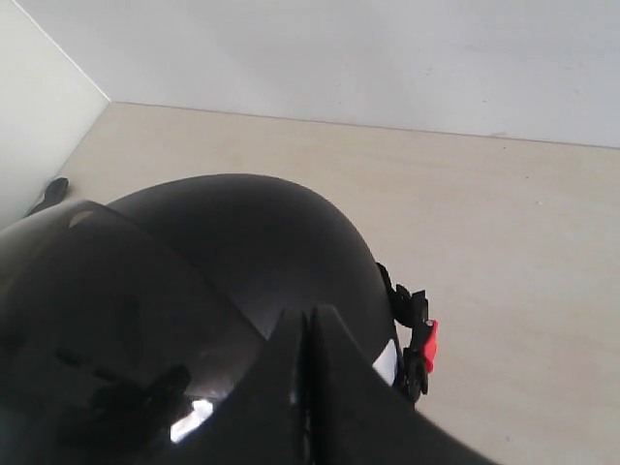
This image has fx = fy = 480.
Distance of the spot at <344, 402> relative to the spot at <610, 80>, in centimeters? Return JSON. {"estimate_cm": 55.0}
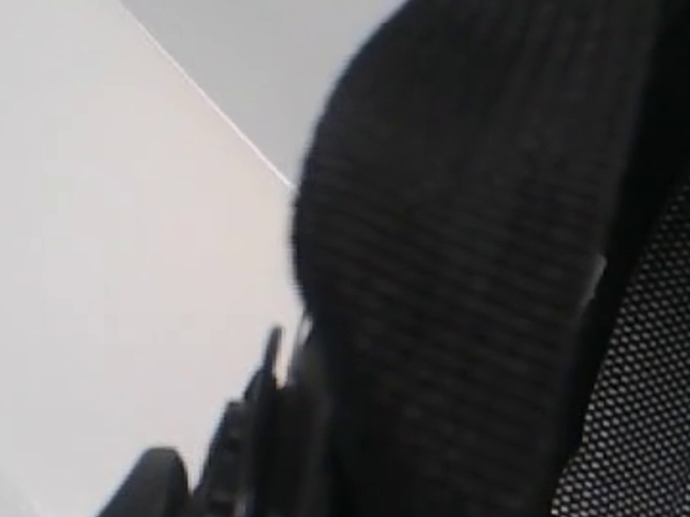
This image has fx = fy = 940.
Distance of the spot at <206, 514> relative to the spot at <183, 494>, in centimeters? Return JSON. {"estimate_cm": 0.4}
